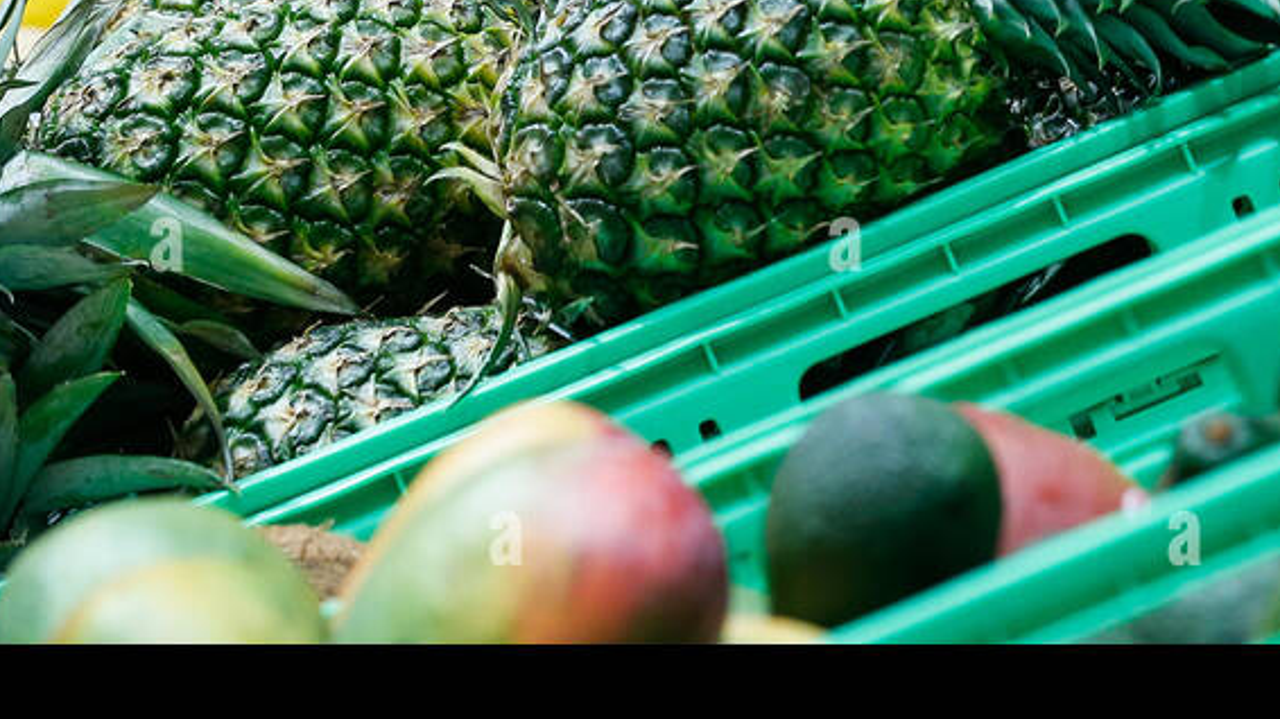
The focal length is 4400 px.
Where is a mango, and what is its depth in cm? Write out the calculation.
Position in the image: (543, 543)
Edge pixels: (360, 568), (718, 530)
Size in the image = √((718 - 360)² + (568 - 530)²) = 360 px
True size ≈ 8.1 cm
Distance from the camera = focal length × true size / size in the image = 4400 × 8.1 / 360 = 99.0 cm
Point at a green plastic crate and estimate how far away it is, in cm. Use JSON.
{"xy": [1086, 206], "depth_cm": 115.9}
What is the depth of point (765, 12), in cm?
116.4
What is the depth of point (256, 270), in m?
1.212
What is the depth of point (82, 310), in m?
1.183
